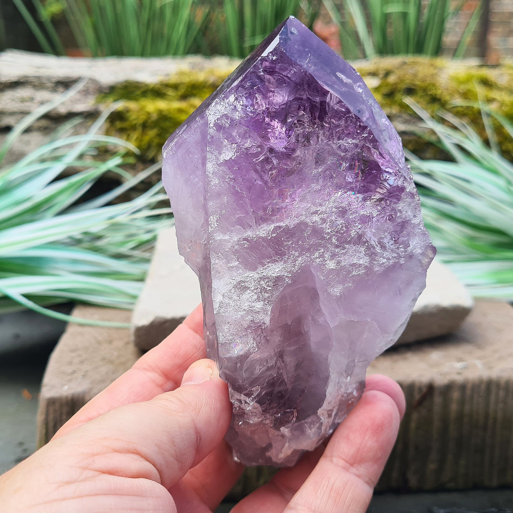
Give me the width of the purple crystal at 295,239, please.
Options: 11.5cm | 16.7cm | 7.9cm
7.9cm
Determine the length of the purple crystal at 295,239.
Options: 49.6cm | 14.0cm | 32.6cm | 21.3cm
14.0cm
